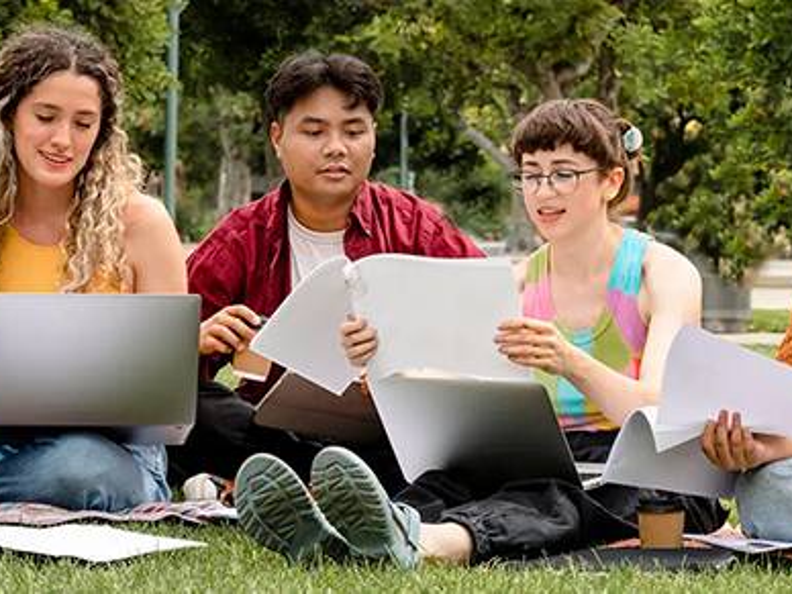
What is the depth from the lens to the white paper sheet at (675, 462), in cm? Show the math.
Edge pixels: (606, 460), (733, 477)
Actual span across the line of sight ≈ 23.5 cm
Span in pixels = √((733 - 606)² + (477 - 460)²) = 128 px
Focal length ≈ 2250 px
Depth = focal length × actual span / span in pixels = 2250 × 23.5 / 128 = 413.1 cm
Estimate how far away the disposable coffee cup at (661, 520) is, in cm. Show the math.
Edge pixels: (660, 493), (660, 549)
Actual span across the line of sight ≈ 10.8 cm
Span in pixels = 549 - 493 = 56 px
Depth = focal length × actual span / span in pixels = 2250 × 10.8 / 56 = 433.9 cm
